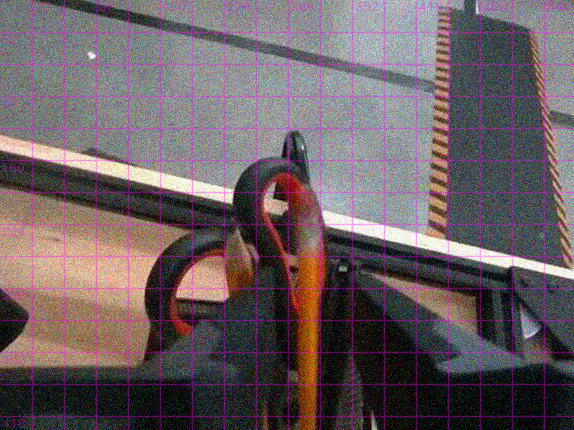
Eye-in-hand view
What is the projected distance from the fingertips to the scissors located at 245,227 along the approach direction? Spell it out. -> One centimetre.
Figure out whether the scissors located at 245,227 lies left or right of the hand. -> Left.
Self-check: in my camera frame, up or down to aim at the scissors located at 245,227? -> Up.
